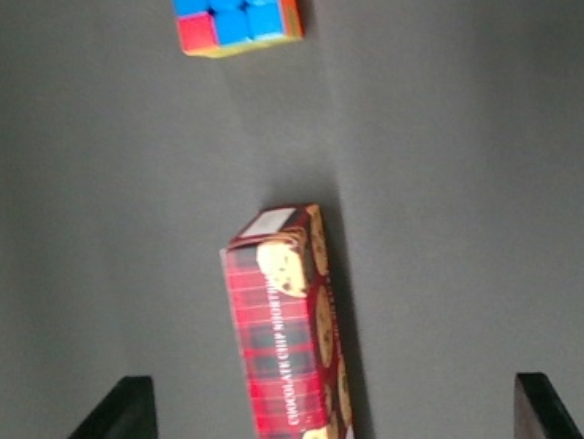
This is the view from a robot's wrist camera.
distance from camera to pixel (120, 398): 14.3 cm
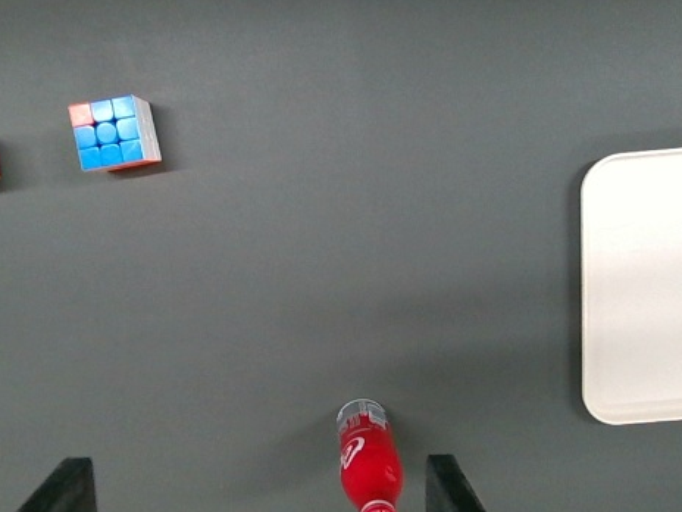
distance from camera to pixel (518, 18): 53.4 cm
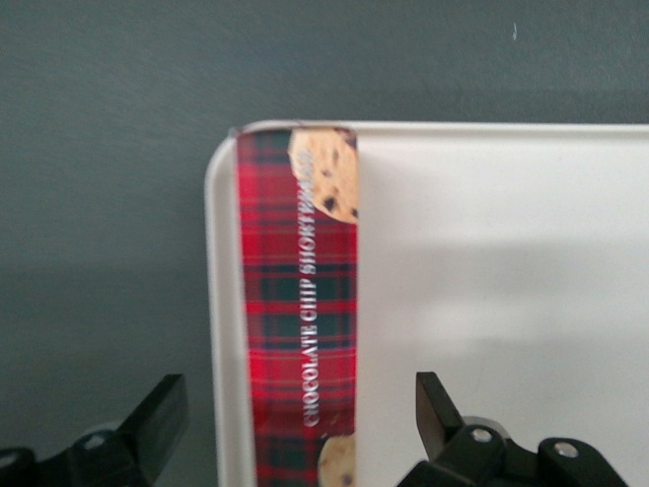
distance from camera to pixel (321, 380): 13.2 cm
